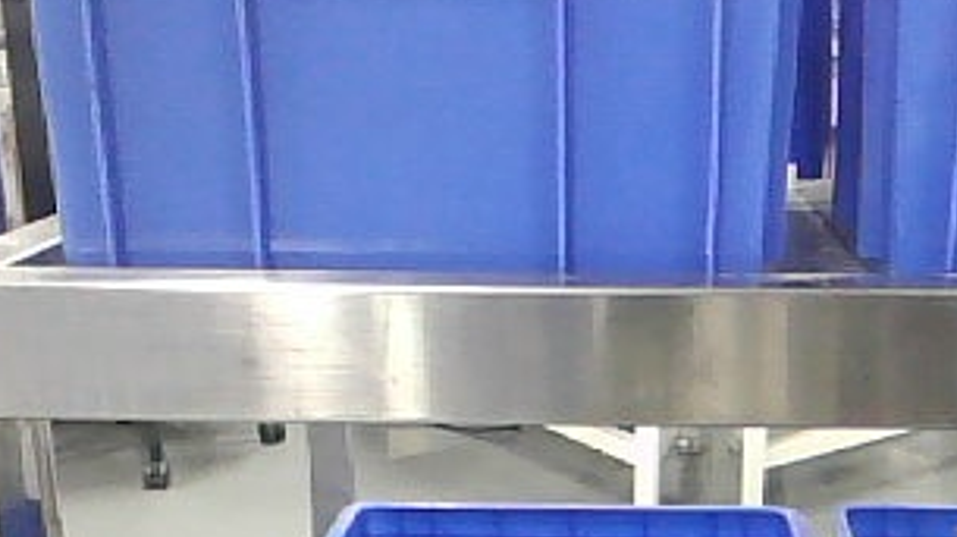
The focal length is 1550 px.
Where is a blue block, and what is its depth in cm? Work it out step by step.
Position in the image: (334, 83)
Endpoints: (45, 87), (789, 87)
Size in the image = 789 - 45 = 744 px
Real size ≈ 32.5 cm
Depth = focal length × real size / size in the image = 1550 × 32.5 / 744 = 67.7 cm
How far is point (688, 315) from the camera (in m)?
0.63
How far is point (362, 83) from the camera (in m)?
0.67
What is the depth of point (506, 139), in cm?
67.4
